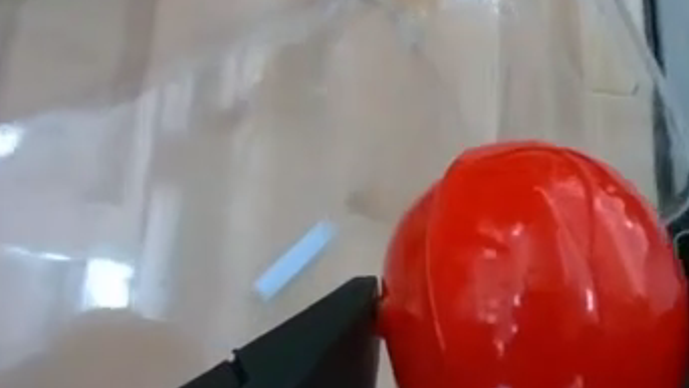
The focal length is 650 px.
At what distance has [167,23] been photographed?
0.274 m

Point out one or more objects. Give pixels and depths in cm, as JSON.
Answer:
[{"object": "red ball", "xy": [535, 312], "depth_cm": 8.0}]

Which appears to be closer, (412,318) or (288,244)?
(412,318)

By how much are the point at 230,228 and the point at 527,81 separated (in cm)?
19.8

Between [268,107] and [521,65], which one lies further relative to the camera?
[521,65]

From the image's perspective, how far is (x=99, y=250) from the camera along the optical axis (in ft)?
0.800

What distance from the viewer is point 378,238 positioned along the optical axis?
0.298 meters

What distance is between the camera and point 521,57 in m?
0.372

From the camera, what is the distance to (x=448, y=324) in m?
0.083

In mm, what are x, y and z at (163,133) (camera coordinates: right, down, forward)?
(-66, -23, 263)

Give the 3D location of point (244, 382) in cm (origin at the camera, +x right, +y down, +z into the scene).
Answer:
(-1.0, 2.0, 7.2)

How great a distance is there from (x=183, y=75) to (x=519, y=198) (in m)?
0.209

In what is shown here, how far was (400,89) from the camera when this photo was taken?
32.3cm

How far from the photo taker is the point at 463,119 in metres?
0.339

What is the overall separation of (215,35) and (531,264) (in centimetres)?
22.7

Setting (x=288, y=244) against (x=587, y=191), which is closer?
(x=587, y=191)

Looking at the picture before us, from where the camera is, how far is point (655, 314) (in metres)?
0.082

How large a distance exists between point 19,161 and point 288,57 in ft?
0.368
